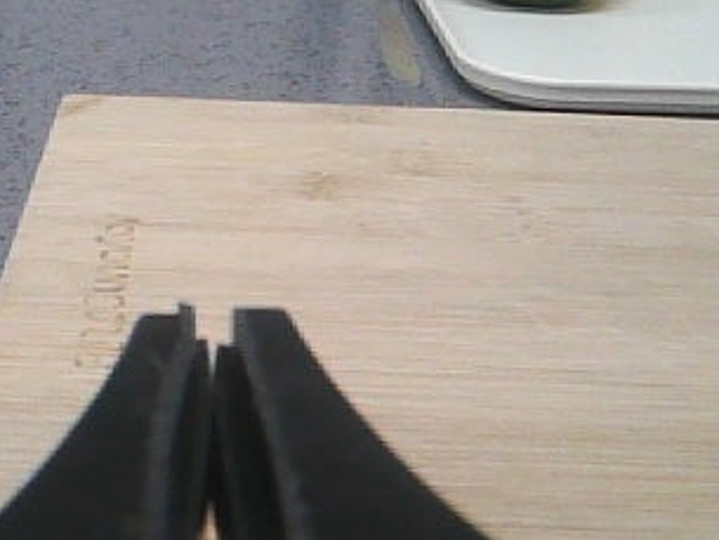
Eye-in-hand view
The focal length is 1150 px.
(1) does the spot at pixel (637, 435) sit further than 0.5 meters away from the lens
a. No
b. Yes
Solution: a
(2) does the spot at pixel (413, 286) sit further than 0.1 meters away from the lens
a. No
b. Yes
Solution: b
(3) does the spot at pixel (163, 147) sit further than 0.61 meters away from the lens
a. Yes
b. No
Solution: b
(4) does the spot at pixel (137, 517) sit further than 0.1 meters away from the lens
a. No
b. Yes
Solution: a
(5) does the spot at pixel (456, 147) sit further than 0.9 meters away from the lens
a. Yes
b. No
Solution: b
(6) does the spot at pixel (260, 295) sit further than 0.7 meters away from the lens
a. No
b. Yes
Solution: a
